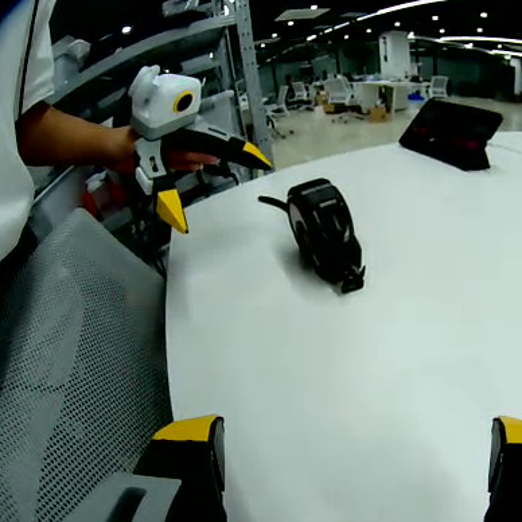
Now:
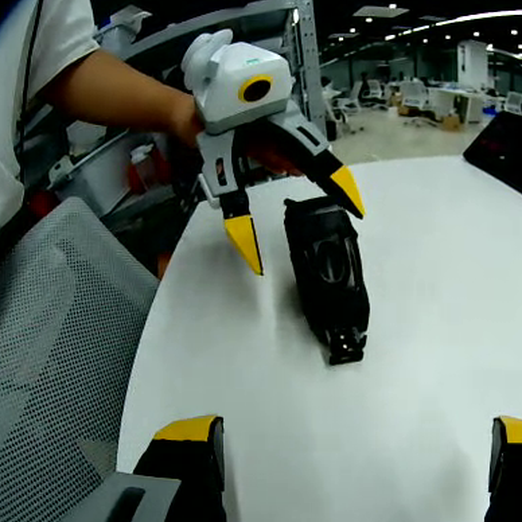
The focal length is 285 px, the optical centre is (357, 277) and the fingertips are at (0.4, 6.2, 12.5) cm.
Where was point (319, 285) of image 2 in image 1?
[321, 241]
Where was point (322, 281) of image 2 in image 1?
[322, 238]
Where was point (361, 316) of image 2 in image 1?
[356, 257]
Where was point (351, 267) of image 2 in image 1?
[347, 221]
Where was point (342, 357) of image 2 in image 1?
[350, 285]
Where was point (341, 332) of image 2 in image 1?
[344, 270]
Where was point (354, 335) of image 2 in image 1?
[354, 270]
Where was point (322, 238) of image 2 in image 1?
[323, 205]
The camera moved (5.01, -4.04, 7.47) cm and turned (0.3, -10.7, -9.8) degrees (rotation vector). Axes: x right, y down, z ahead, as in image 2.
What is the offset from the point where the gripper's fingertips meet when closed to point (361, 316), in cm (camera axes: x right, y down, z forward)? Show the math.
In image 1: (356, 257)
Lens distortion: small
Corrected for the turn = (356, 257) rotated by (-0.3, 10.7, 9.8) degrees = (413, 263)
Parallax in y = 263 - 316 = -53 px
Pixels from centre = 263 - 277 = -14 px
Depth = (focal length * move down - pixels from centre * move ahead) / parallax = (285 * (-4.04) - (-14) * 7.47) / (-53) = (-1151.4 - (-104.58)) / (-53) = -1046.82 / (-53) = 19.8 cm
Right of the camera = (x - centre x) * depth / focal length = (361 - 357) * 19.8 / 285 = 0.3 cm
Down from the camera = (y - centre y) * depth / focal length = (316 - 277) * 19.8 / 285 = 2.7 cm
Offset = (right, down, depth) - fingertips = (0.3, 2.7, 19.8) - (0.4, 6.2, 12.5) = (-0.1, -3.5, 7.3) cm
Between the fingers? no
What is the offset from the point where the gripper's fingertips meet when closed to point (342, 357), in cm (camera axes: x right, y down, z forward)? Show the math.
In image 1: (350, 285)
Lens distortion: small
Corrected for the turn = (350, 285) rotated by (-0.3, 10.7, 9.8) degrees = (402, 290)
Parallax in y = 290 - 357 = -67 px
Pixels from centre = 290 - 277 = 13 px
Depth = (focal length * move down - pixels from centre * move ahead) / parallax = (285 * (-4.04) - 13 * 7.47) / (-67) = (-1151.4 - 97.11) / (-67) = -1248.51 / (-67) = 18.6 cm
Right of the camera ≈ -1.0 cm
Down from the camera ≈ 5.4 cm
Offset = (right, down, depth) - fingertips = (-1.0, 5.4, 18.6) - (0.4, 6.2, 12.5) = (-1.4, -0.8, 6.1) cm
Between the fingers? no
